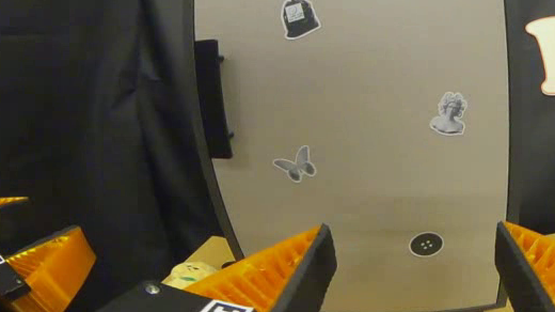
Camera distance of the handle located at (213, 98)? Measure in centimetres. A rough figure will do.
About 39 centimetres.

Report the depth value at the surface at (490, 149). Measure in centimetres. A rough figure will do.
33 centimetres.

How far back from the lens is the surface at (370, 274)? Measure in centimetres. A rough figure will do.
The depth is 42 centimetres.

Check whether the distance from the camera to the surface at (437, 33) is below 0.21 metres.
No

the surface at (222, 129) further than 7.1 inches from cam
Yes

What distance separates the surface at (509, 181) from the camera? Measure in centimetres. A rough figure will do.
It's roughly 33 centimetres from the lens.

